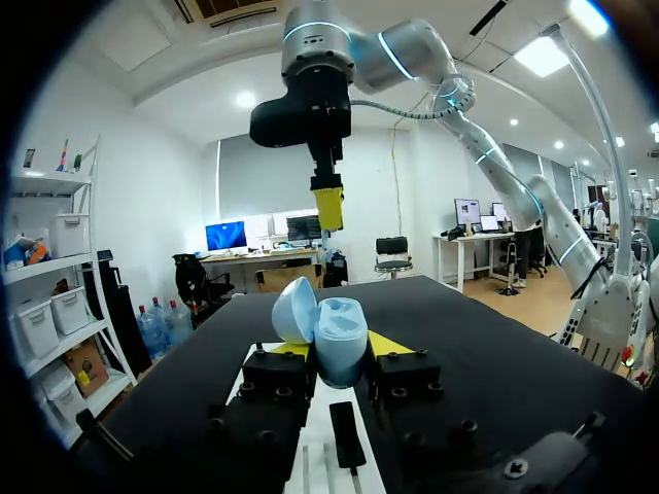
**How far off is the pale blue case located at (341,346) from whoever took this picture? Roughly is fine.**
~9 centimetres.

**depth of the spot at pixel (429,196)
Roughly is fine.**
~267 centimetres.

**At what distance from the camera does the spot at pixel (271,251) appear? Roughly is fine.**
~228 centimetres.

**If I'm looking through this camera, how far away is the spot at pixel (254,151)? Roughly is fine.**
~270 centimetres.

**I'd like the distance from the camera to the spot at pixel (170,333). Roughly is fine.**
~134 centimetres.

